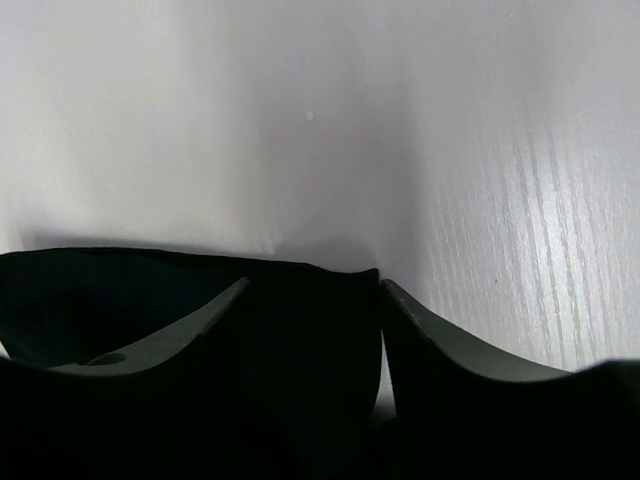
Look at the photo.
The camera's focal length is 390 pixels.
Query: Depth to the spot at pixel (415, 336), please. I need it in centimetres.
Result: 9.7 centimetres
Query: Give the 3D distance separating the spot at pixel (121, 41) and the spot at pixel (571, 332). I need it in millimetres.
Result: 202 millimetres
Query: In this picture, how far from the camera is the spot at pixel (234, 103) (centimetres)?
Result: 14.7 centimetres
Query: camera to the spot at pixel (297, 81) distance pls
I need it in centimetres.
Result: 14.0 centimetres
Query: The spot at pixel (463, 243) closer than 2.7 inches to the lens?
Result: No
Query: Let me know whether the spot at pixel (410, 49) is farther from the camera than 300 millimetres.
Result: No
